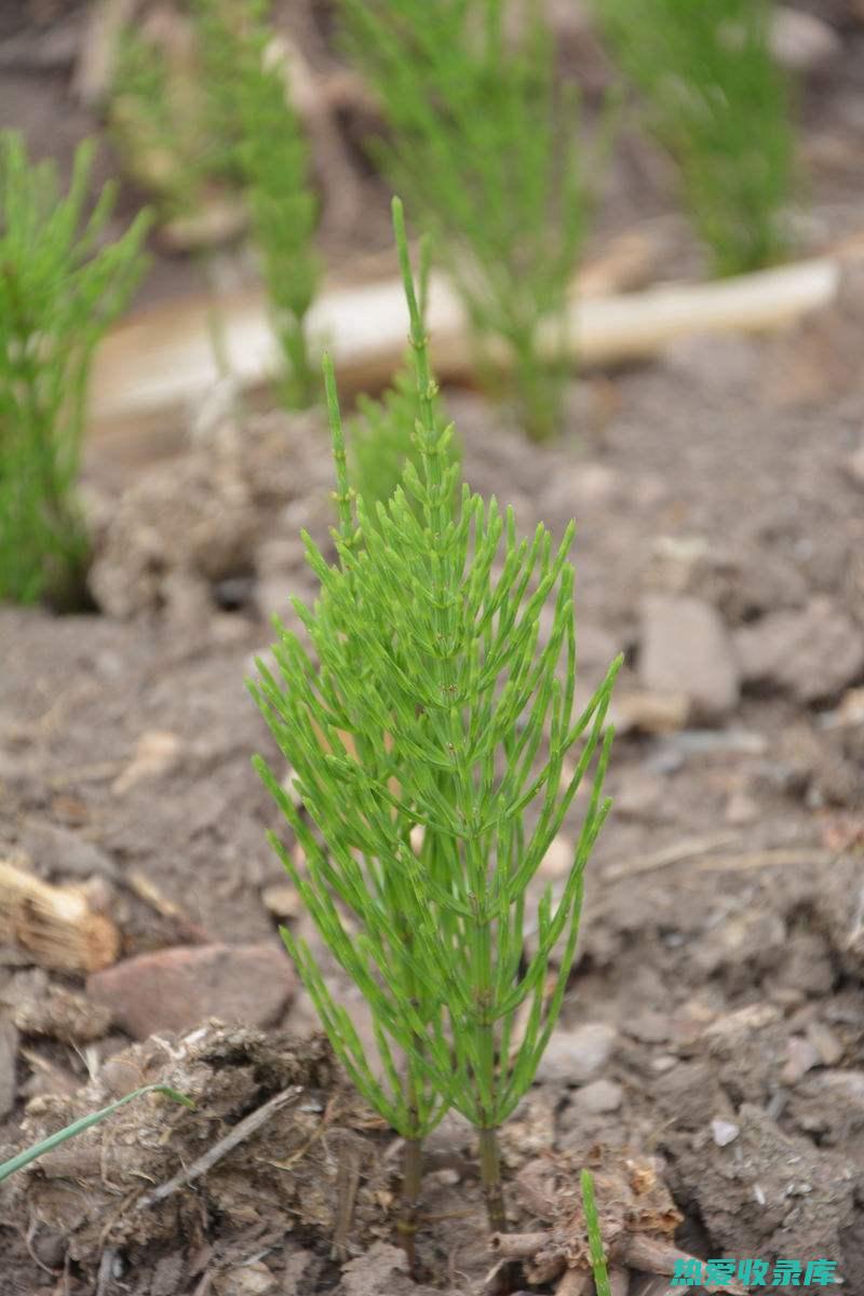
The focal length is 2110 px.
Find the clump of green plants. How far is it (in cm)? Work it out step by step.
Location: (436, 791)
Endpoints: (397, 207), (406, 1242)
Size in the image = √((406 − 397)² + (1242 − 207)²) = 1035 px
Physical size ≈ 23.2 cm
Distance = focal length × physical size / size in the image = 2110 × 23.2 / 1035 = 47.3 cm
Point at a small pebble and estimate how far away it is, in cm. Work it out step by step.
Location: (577, 1054)
Endpoints: (539, 1080), (612, 1030)
Size in the image = √((612 − 539)² + (1080 − 1030)²) = 88 px
Physical size ≈ 2.3 cm
Distance = focal length × physical size / size in the image = 2110 × 2.3 / 88 = 55.1 cm
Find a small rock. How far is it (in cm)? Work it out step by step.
Location: (196, 986)
Endpoints: (90, 994), (294, 979)
Size in the image = √((294 − 90)² + (994 − 979)²) = 205 px
Physical size ≈ 5.4 cm
Distance = focal length × physical size / size in the image = 2110 × 5.4 / 205 = 55.6 cm
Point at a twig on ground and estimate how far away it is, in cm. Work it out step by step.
Location: (223, 1147)
Endpoints: (138, 1210), (302, 1087)
Size in the image = √((302 − 138)² + (1210 − 1087)²) = 205 px
Physical size ≈ 4.8 cm
Distance = focal length × physical size / size in the image = 2110 × 4.8 / 205 = 49.4 cm
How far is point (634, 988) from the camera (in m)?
0.58
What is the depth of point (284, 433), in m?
0.78
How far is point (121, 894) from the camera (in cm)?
58.7
